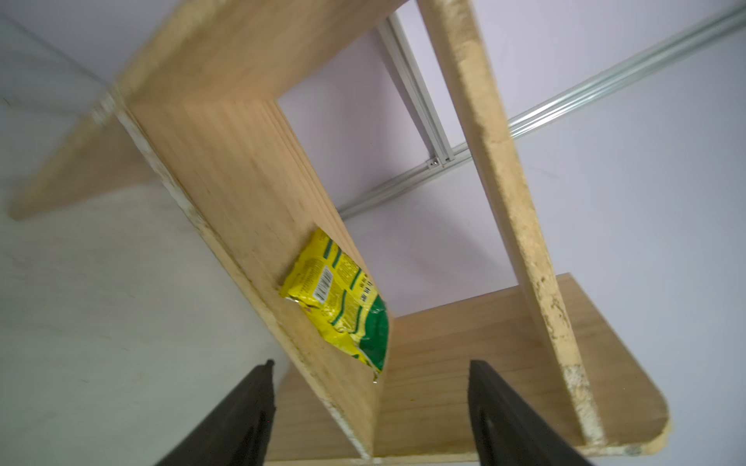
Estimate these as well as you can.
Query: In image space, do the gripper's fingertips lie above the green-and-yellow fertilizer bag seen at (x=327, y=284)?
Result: no
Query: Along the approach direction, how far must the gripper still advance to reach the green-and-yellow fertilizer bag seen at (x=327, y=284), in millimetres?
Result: roughly 153 mm
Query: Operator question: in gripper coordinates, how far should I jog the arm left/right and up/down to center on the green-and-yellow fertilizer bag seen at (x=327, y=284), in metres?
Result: 0.044 m to the left, 0.080 m down
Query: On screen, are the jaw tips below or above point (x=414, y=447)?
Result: above
